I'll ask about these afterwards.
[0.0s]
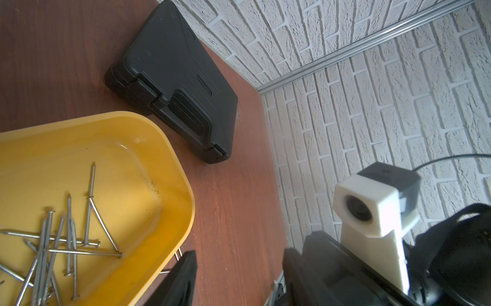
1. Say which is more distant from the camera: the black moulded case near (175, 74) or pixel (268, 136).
My answer is pixel (268, 136).
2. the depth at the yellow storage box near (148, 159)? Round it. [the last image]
It's 10 in away.
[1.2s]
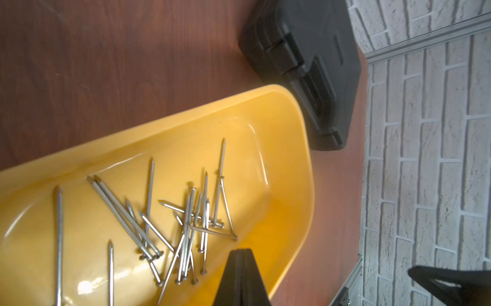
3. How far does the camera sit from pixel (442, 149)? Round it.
Its depth is about 21 in.
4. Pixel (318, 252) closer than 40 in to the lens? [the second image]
Yes.
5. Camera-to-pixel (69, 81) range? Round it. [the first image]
Roughly 8 in from the viewpoint.
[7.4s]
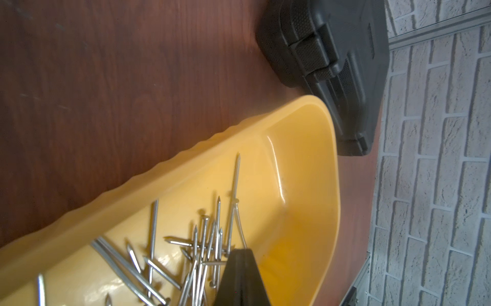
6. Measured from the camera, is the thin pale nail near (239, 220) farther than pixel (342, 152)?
No.
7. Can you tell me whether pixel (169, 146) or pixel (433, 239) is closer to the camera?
Should be pixel (169, 146).
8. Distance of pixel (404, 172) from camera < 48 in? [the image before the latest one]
Yes.
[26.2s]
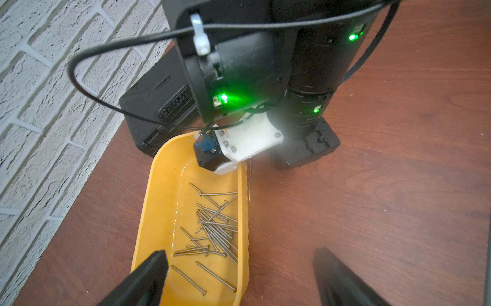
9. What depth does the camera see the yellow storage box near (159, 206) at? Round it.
The depth is 11 in.
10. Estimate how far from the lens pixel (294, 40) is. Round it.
4 in or so.
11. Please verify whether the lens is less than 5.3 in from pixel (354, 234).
No.
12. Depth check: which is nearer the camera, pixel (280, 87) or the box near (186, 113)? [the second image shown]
Going with the box near (186, 113).
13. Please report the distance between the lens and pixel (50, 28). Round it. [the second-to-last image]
Its depth is about 3 in.
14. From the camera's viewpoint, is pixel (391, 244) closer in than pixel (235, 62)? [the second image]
No.
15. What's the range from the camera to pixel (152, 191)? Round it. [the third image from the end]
Roughly 6 in from the viewpoint.
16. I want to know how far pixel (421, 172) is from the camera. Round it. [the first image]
About 22 in from the camera.
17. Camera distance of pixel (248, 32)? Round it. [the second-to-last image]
It's 6 in away.
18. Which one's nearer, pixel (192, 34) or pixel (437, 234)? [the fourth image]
Closer: pixel (192, 34)
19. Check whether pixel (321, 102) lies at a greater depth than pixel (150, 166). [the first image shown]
Yes.
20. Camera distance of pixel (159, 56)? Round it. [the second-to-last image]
Approximately 4 in.
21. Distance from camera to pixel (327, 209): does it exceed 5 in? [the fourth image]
Yes.
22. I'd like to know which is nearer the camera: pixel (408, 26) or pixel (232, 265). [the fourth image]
The nearer one is pixel (232, 265).
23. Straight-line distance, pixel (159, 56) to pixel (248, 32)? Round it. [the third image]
The distance is about 4 in.
